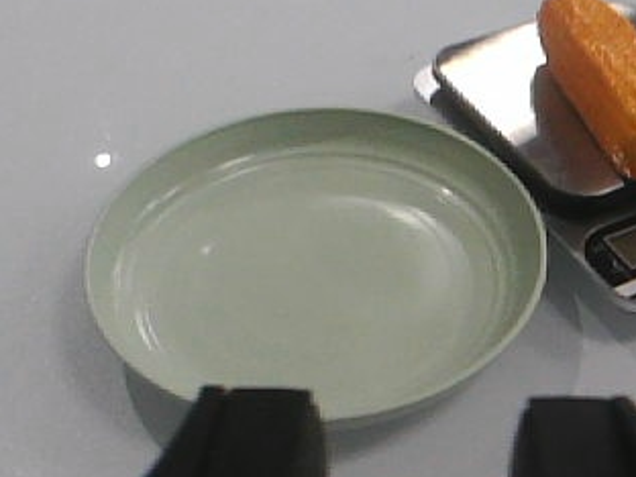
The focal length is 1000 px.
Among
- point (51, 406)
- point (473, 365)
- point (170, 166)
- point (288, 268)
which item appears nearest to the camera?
point (473, 365)

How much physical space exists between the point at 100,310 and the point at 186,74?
222 millimetres

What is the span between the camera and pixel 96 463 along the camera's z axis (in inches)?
15.44

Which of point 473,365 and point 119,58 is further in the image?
point 119,58

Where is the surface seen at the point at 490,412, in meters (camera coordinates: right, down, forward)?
(0.069, 0.070, 0.398)

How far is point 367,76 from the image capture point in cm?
58.7

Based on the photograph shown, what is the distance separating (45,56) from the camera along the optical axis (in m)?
0.62

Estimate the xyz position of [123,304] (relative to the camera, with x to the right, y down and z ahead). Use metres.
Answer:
(-0.081, 0.028, 0.431)

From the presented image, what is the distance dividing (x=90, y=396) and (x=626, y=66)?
0.27 metres

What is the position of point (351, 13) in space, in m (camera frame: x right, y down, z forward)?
(0.022, -0.145, 0.644)

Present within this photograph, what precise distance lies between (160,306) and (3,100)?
21.1 centimetres

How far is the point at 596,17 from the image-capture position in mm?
479

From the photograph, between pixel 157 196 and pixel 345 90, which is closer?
pixel 157 196

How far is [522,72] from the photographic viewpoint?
1.678ft

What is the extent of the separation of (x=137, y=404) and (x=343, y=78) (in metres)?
0.25

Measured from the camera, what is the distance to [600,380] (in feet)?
1.34

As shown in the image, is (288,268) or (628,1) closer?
(288,268)

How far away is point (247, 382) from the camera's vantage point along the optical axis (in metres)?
0.41

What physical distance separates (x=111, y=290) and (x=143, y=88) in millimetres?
190

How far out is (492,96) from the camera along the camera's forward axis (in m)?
0.49

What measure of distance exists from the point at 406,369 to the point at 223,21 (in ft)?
1.05

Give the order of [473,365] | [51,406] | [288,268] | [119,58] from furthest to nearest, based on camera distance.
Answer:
[119,58] > [288,268] > [51,406] > [473,365]

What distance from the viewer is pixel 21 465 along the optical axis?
394 mm
